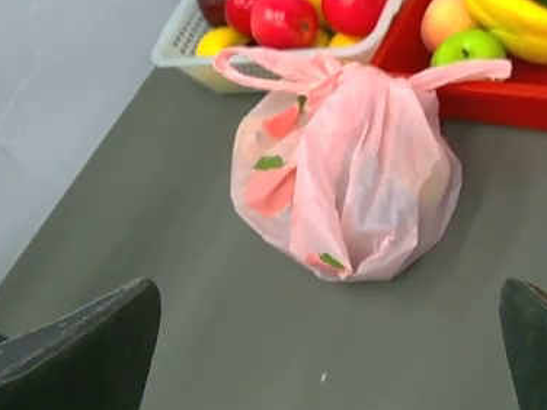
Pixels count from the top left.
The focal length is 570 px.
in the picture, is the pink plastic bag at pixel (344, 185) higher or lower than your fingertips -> higher
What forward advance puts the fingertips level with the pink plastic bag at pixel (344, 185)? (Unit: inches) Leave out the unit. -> 10.2
